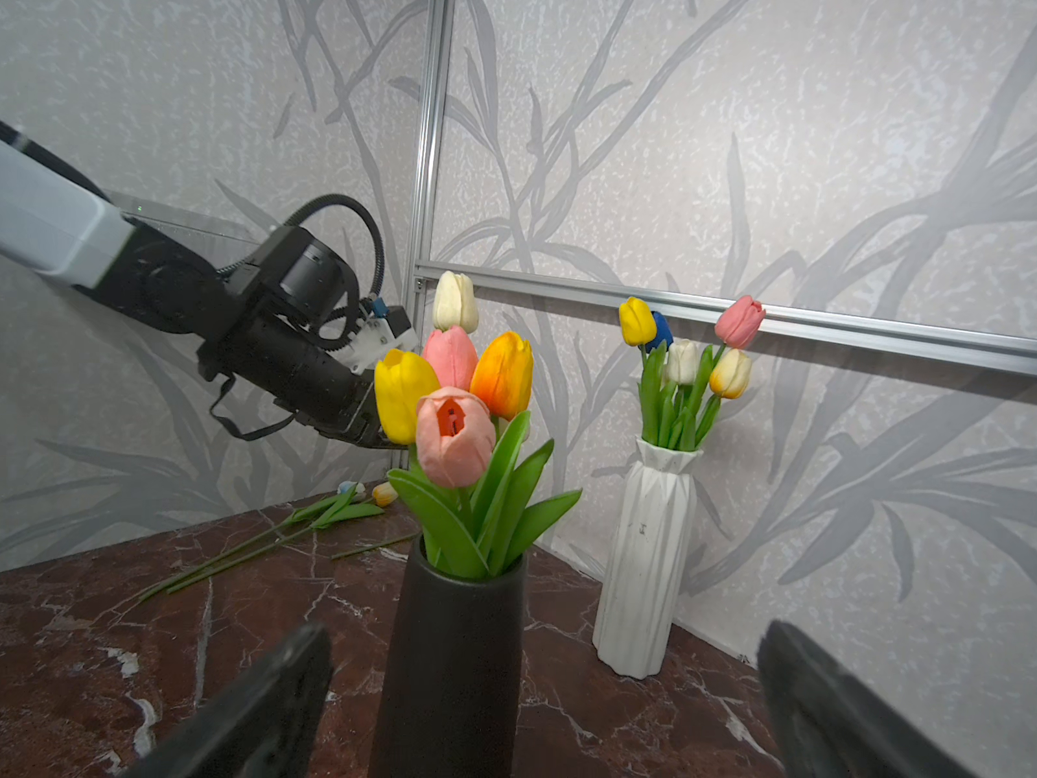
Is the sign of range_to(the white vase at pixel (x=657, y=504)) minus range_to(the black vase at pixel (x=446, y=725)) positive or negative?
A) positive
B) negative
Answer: A) positive
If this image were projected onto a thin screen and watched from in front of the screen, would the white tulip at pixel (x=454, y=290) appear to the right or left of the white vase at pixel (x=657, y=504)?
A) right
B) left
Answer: B) left
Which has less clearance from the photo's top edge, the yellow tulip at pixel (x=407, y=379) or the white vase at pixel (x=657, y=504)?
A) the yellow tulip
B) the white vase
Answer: A) the yellow tulip
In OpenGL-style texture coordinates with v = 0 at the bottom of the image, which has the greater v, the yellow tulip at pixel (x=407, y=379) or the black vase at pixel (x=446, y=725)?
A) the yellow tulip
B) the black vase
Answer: A) the yellow tulip
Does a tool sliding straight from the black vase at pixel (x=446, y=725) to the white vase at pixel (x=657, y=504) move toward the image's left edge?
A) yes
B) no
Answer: B) no
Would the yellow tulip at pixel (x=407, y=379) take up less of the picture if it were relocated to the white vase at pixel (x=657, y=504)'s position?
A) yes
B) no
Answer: A) yes
